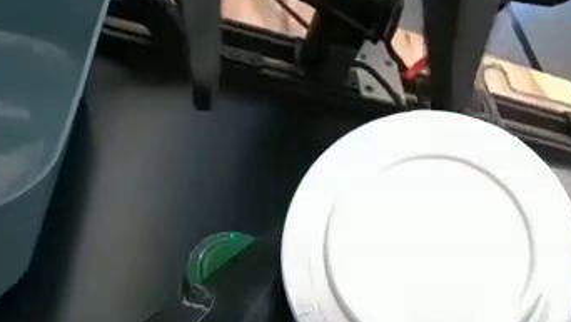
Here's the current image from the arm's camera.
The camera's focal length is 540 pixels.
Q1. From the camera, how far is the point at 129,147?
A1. Its depth is about 17.1 in.

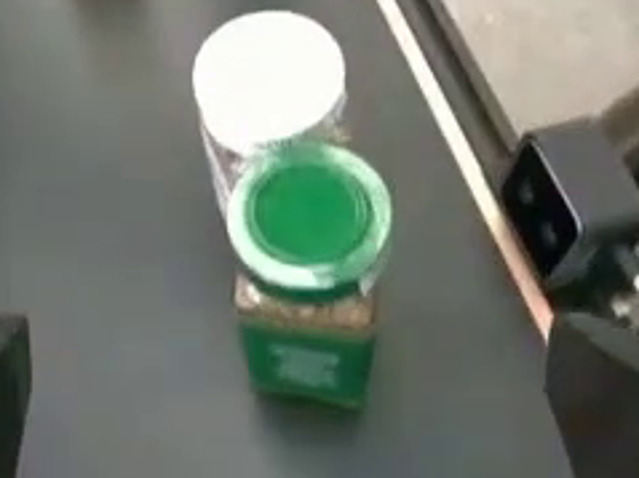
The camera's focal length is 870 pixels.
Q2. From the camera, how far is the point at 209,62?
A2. Its depth is about 10.2 in.

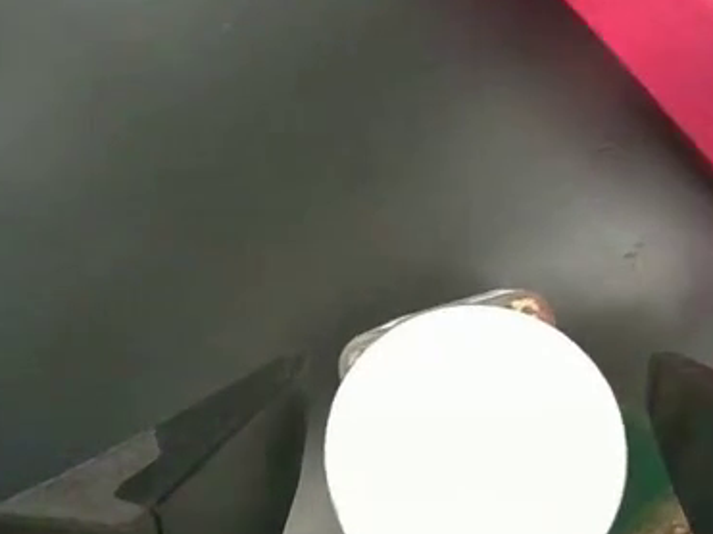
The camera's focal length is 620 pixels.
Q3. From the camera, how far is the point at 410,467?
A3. Its depth is about 3.6 in.

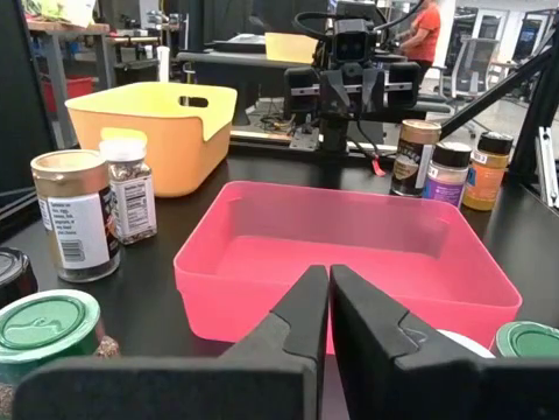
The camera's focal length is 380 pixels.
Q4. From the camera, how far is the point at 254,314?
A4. Its depth is about 11.0 in.

